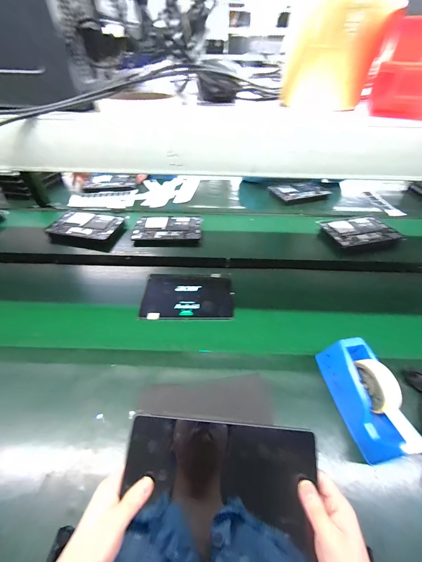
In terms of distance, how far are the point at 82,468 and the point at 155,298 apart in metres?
0.38

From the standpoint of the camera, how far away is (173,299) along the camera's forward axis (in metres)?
0.64

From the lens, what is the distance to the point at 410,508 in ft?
1.19

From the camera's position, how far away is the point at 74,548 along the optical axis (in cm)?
25.5

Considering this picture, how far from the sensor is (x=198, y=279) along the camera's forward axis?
27.43 inches

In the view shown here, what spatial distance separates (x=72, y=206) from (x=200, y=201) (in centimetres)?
57.8

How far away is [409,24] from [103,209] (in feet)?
3.53

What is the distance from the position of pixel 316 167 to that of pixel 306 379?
0.41m

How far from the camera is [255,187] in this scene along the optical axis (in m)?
1.22

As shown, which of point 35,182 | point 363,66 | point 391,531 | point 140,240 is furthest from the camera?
point 35,182

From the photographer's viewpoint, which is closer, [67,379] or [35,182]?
[67,379]

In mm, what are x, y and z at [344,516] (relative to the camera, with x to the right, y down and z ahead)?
(161, 285, 275)

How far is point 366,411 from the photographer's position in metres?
0.40

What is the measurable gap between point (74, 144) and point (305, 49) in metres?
0.25

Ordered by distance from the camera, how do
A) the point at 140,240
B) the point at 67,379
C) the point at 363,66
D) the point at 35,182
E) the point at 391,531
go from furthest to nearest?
the point at 35,182 → the point at 140,240 → the point at 67,379 → the point at 391,531 → the point at 363,66

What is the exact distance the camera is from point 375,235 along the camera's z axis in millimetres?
847

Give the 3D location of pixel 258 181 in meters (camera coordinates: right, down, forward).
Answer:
(0.259, -0.537, 1.228)

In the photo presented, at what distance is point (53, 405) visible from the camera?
0.46 meters

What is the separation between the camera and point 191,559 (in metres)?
0.35

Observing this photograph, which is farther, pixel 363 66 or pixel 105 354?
pixel 105 354

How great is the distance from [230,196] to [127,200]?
1.680 feet

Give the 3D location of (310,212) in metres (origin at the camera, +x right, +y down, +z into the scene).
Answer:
(0.461, -0.317, 1.052)

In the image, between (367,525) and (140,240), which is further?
(140,240)
